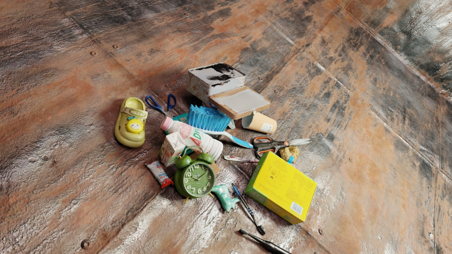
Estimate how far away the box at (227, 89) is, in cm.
110.2
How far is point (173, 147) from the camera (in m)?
0.928
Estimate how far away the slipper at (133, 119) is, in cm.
98.3
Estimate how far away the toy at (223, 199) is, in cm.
100.7
